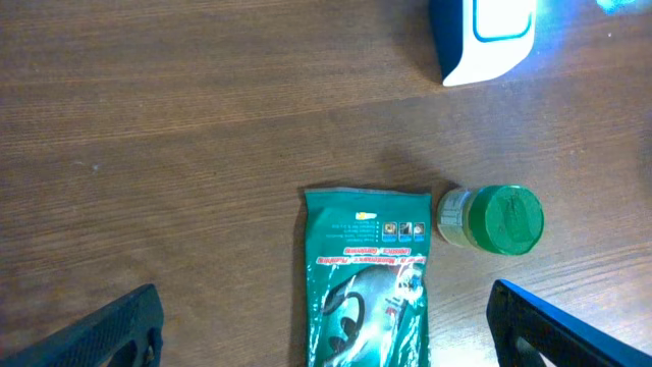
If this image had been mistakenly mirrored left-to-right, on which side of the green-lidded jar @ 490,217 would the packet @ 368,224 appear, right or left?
Right
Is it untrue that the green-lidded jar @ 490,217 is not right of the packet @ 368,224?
Yes
